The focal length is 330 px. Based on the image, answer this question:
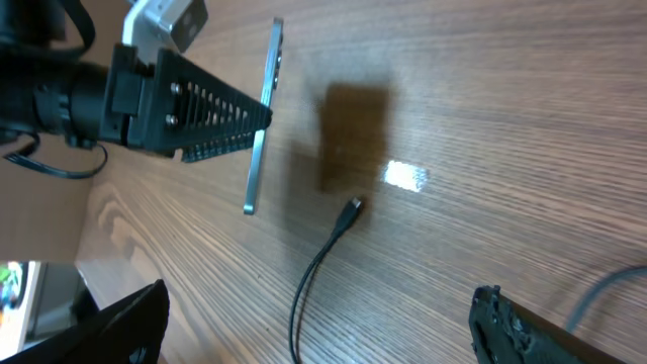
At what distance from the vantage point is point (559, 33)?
19.4cm

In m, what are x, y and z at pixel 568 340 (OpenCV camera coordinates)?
(0.049, 0.031, 0.064)

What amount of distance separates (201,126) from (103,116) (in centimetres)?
5.7

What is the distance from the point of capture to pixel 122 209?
0.622 meters

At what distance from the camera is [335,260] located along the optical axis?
282 mm

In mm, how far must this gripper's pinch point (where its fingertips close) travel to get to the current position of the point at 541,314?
159

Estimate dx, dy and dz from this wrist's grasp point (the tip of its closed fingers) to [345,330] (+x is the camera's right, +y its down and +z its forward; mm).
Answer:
(20, 87, 172)

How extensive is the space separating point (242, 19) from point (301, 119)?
200 mm

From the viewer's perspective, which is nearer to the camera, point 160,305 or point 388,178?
point 160,305

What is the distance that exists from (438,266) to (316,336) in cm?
12.9

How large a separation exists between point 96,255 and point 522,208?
791 mm

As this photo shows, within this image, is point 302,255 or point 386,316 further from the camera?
point 302,255

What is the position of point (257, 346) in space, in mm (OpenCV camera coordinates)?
(-65, 169, 334)

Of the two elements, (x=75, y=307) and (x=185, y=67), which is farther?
(x=75, y=307)

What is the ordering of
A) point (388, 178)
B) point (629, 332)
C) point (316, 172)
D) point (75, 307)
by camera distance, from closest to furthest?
1. point (629, 332)
2. point (388, 178)
3. point (316, 172)
4. point (75, 307)

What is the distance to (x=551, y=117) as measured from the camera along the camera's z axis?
192mm

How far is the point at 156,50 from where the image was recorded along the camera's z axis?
24.1cm

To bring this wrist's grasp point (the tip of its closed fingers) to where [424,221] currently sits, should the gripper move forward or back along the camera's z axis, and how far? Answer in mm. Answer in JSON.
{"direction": "forward", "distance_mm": 140}

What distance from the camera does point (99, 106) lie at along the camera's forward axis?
21.3 cm

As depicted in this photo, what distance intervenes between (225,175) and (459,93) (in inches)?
11.17

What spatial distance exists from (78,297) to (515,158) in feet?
8.007

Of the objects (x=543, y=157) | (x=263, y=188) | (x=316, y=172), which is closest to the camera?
(x=543, y=157)

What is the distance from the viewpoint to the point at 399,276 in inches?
9.52

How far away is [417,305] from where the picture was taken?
231 millimetres

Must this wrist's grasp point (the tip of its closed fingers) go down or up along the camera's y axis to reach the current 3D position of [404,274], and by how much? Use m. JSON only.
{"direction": "down", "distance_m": 0.033}

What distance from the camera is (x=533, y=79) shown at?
20.0cm

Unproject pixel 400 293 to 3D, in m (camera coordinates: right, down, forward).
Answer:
(0.059, 0.083, 0.240)
